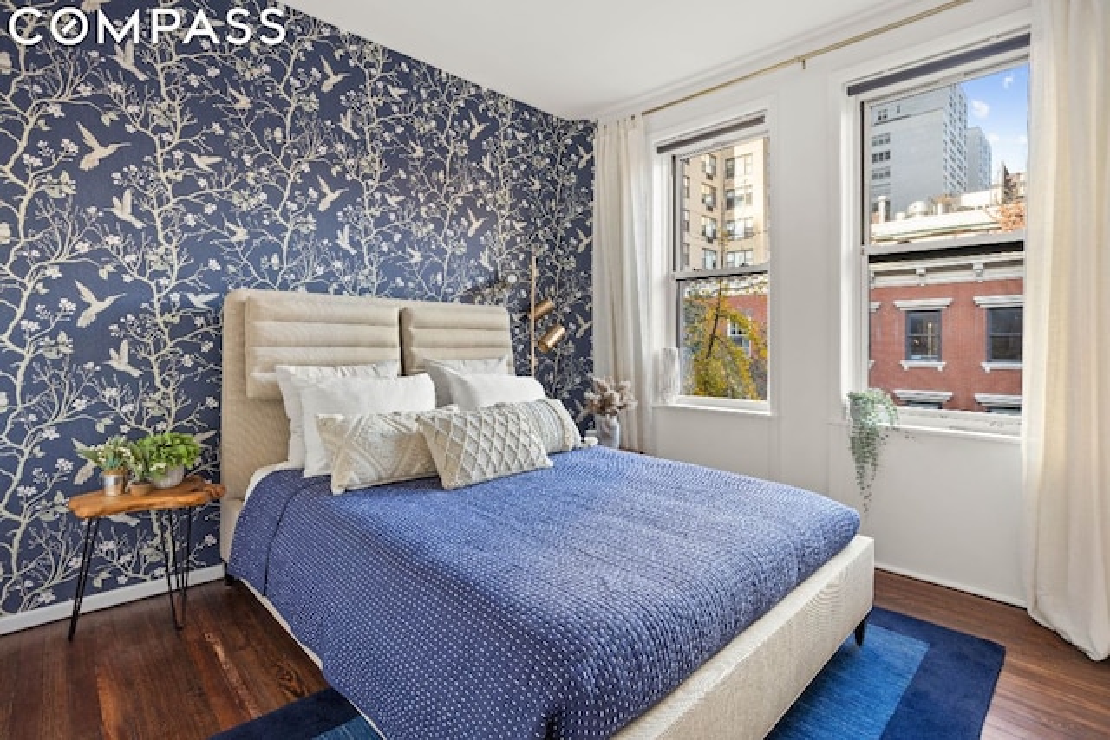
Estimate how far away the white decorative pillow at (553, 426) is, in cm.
274.8
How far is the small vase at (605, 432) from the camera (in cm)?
342.4
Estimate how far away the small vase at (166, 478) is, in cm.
226.2
